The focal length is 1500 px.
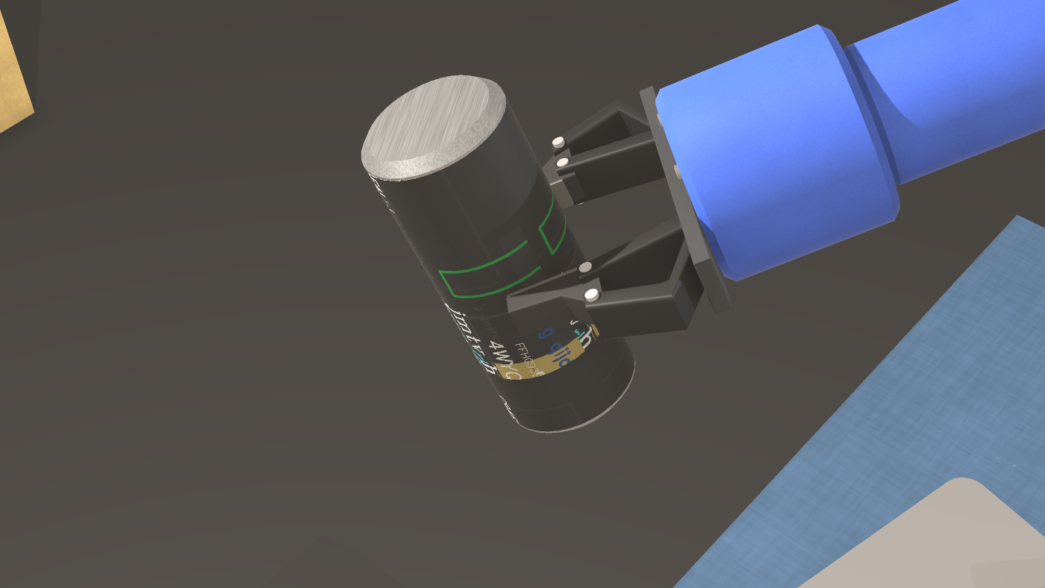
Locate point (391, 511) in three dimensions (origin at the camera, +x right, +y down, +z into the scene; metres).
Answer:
(-0.142, 0.236, 1.630)

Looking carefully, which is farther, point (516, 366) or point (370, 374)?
point (370, 374)

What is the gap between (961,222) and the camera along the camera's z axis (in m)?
1.917

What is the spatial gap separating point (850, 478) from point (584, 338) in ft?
0.905

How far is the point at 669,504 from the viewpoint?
5.335 ft

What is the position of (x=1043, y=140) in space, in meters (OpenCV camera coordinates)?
(0.702, -0.206, 2.022)

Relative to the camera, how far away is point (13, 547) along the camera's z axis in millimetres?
1611

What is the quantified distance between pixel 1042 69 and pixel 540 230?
0.562ft

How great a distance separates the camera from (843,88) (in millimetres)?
484

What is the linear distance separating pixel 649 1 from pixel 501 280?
5.965 feet

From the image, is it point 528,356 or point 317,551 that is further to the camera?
point 317,551

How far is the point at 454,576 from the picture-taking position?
1.571 m

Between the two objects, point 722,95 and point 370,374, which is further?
point 370,374

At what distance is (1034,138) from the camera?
6.646ft

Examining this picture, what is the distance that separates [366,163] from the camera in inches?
19.69

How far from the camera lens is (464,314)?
0.528 meters

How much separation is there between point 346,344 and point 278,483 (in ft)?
0.698
